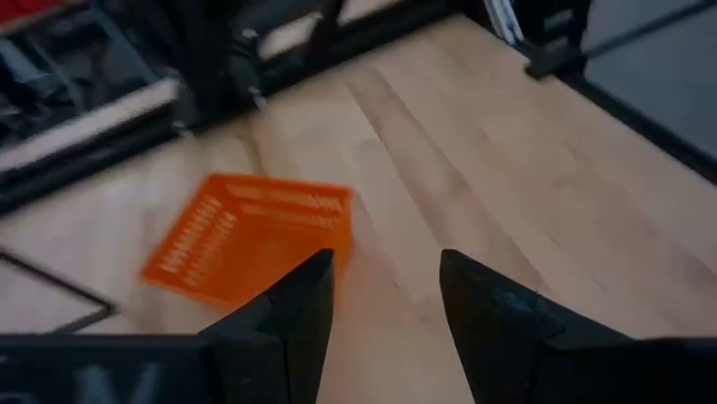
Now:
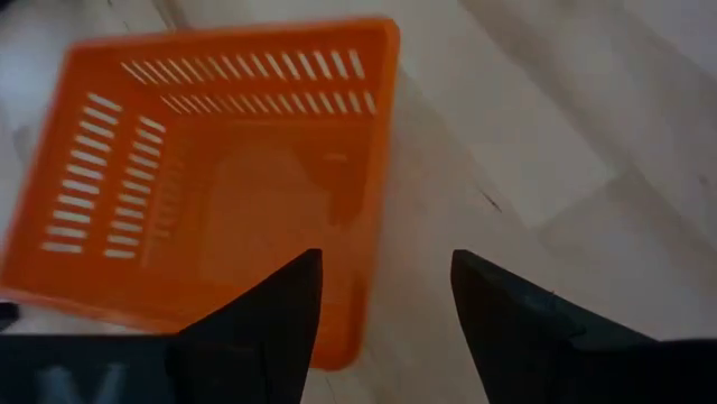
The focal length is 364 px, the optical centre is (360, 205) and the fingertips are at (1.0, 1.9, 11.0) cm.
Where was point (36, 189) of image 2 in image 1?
[169, 235]
